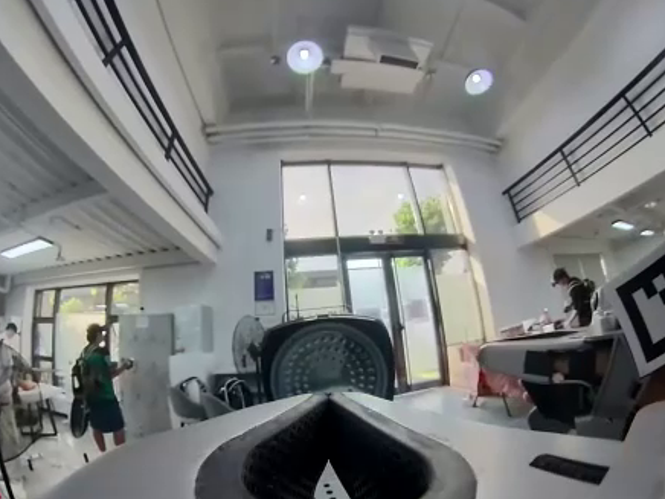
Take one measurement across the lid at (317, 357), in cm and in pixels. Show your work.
Real span ≈ 25.5 cm
Edges: (259, 358), (392, 356)
Span in pixels = √((392 − 259)² + (358 − 356)²) = 133 px
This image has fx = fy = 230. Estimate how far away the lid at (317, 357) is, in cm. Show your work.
Distance = focal length × real span / span in pixels = 230 × 25.5 / 133 = 44.1 cm
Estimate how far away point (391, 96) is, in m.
4.084
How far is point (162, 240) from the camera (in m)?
2.960
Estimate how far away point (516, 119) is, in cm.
343.5
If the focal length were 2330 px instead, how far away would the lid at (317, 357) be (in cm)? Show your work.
Distance = focal length × real span / span in pixels = 2330 × 25.5 / 133 = 446.7 cm
